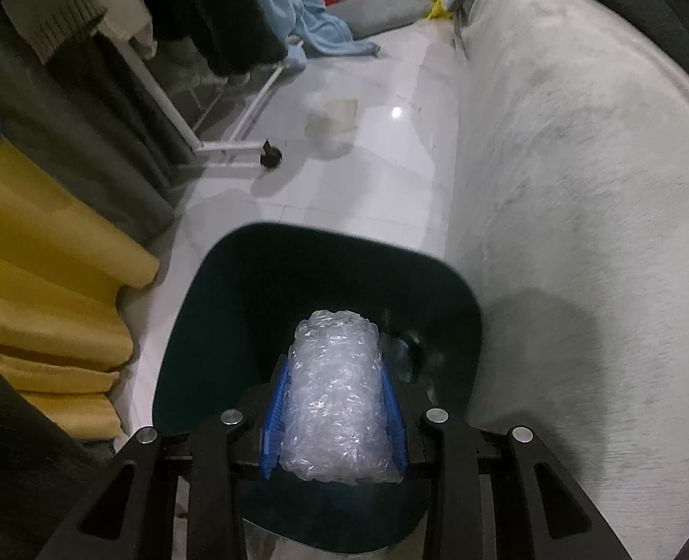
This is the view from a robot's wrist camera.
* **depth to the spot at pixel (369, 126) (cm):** 61.1
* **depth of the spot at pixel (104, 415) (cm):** 42.8
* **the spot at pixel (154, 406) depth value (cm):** 18.1
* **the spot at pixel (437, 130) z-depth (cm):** 58.5
